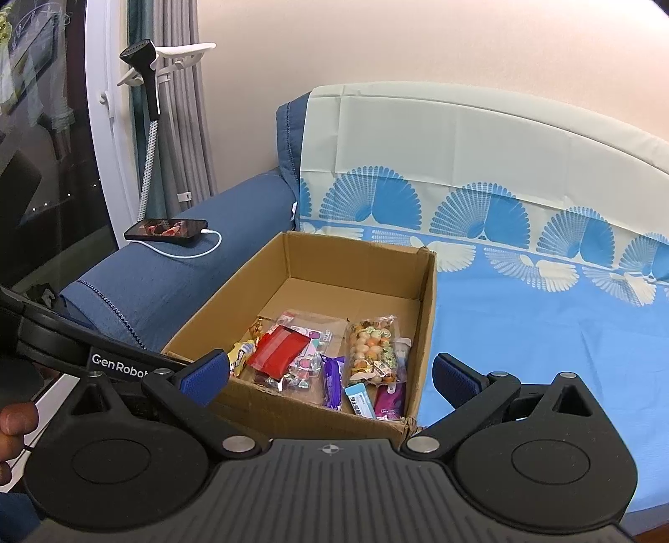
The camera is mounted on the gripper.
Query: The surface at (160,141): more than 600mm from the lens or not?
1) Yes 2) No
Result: 1) Yes
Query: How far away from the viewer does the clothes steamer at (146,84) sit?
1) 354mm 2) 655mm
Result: 2) 655mm
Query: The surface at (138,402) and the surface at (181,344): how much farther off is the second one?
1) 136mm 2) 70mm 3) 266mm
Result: 3) 266mm
